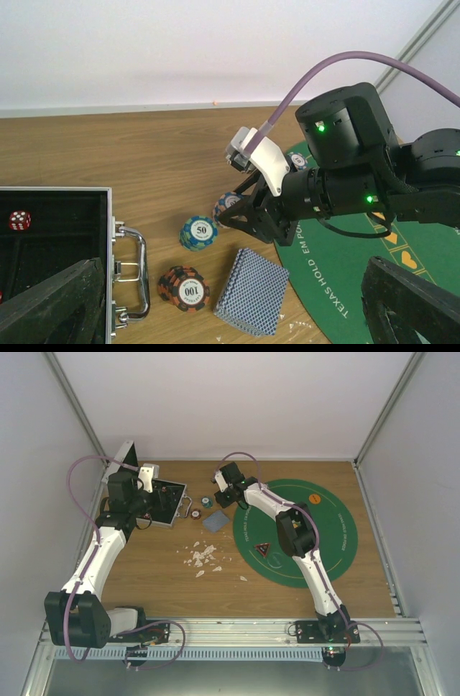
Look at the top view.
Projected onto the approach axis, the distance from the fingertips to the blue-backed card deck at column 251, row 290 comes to 16.9 centimeters.
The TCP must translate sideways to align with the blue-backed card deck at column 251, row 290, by 2.6 centimeters to the right.
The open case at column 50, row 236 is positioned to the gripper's left.
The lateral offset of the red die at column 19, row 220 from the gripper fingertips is 22.6 centimeters to the left.
